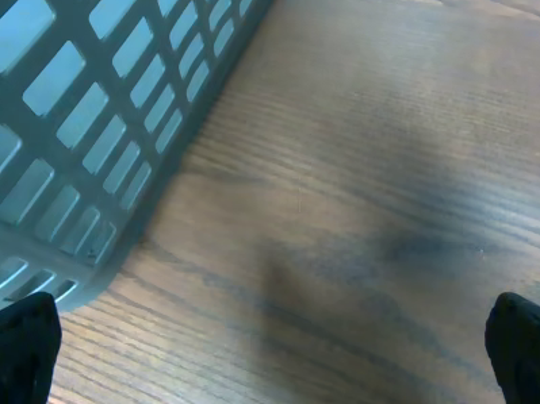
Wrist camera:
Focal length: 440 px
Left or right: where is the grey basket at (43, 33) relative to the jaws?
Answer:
left
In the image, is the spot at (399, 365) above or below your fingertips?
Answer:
below
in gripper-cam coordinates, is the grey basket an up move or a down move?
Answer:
up
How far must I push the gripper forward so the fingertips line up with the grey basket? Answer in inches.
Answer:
2.7
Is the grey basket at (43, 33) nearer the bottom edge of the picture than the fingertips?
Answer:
no
